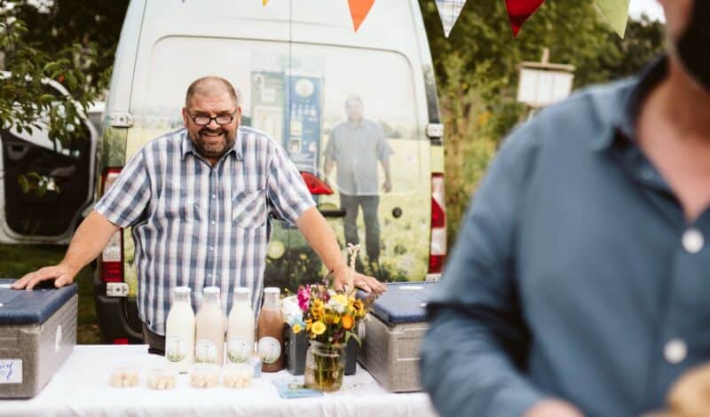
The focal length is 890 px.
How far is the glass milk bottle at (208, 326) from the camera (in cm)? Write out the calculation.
Endpoints: (211, 286), (209, 363)
Actual size ≈ 22.6 cm
Size in pixels = sqrt((211 - 209)^2 + (363 - 286)^2) = 77 px
Depth = focal length * actual size / size in pixels = 890 * 22.6 / 77 = 261.2 cm
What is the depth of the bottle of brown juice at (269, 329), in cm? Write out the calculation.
Endpoints: (271, 287), (271, 372)
Actual size ≈ 25.7 cm
Size in pixels = 372 - 287 = 85 px
Depth = focal length * actual size / size in pixels = 890 * 25.7 / 85 = 269.1 cm
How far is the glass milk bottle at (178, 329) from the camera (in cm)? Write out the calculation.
Endpoints: (182, 286), (178, 373)
Actual size ≈ 25.3 cm
Size in pixels = sqrt((182 - 178)^2 + (373 - 286)^2) = 87 px
Depth = focal length * actual size / size in pixels = 890 * 25.3 / 87 = 258.8 cm
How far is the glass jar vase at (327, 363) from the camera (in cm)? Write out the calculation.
Endpoints: (324, 343), (324, 392)
Actual size ≈ 14.0 cm
Size in pixels = 392 - 343 = 49 px
Depth = focal length * actual size / size in pixels = 890 * 14.0 / 49 = 254.3 cm
